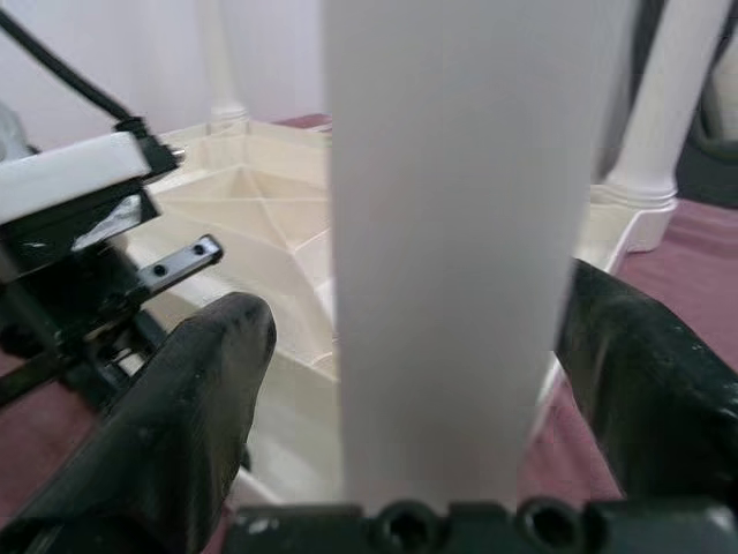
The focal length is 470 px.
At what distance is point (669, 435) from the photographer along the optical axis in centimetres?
6.1

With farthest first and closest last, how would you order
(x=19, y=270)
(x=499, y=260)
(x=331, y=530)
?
(x=19, y=270)
(x=499, y=260)
(x=331, y=530)

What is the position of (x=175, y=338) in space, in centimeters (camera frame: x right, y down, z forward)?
(-3.4, 1.4, 8.0)

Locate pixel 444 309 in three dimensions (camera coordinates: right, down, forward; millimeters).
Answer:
(12, 8, 72)

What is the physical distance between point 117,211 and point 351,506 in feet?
0.376

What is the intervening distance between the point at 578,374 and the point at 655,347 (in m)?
0.018

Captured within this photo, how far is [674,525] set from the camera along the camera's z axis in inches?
1.88

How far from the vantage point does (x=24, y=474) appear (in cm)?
20.9

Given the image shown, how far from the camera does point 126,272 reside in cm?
15.2

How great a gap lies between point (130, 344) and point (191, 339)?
0.110 meters

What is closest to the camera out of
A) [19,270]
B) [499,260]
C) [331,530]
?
[331,530]

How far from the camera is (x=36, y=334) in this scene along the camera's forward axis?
0.127 meters

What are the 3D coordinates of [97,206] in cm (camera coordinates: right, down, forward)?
(-7.7, -1.4, 13.0)

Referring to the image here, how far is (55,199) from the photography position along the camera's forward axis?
121 mm

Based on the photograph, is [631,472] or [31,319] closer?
[631,472]

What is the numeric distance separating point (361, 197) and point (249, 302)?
3.8 cm

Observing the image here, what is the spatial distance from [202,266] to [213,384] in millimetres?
119

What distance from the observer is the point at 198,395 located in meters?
0.065

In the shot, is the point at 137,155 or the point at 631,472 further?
the point at 137,155

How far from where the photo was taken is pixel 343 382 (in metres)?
0.090

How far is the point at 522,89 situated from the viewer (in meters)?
0.066

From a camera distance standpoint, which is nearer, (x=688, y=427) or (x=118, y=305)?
(x=688, y=427)

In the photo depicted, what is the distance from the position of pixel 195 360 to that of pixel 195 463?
0.049 feet
